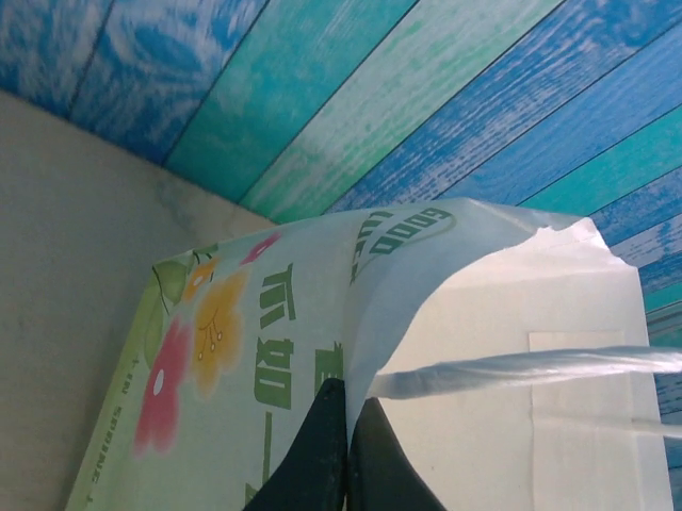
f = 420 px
lens-to-spot at pixel column 599, row 88 distance:
41.2 cm
the spot at pixel column 361, row 88 z-depth:
40.2 cm
sensor-to-spot at pixel column 509, row 200 distance:
53.2 cm
depth reading for the spot at pixel column 326, row 138:
44.5 cm
